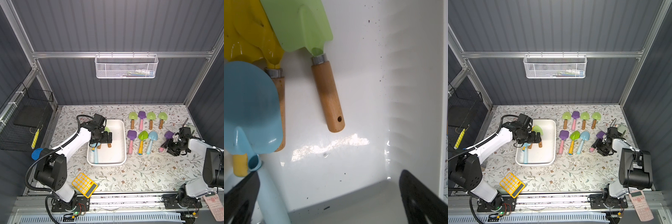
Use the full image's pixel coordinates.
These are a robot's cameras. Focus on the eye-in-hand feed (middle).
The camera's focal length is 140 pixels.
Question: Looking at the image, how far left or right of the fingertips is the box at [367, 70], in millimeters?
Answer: right: 53

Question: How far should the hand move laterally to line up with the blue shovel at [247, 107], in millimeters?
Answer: left: 76

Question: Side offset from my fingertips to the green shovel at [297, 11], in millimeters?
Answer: left: 30

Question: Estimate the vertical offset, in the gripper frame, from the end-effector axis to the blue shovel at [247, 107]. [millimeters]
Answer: up: 21

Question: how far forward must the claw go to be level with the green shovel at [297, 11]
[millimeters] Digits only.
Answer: 97

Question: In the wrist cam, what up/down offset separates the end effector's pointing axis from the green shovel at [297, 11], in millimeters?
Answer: up: 96

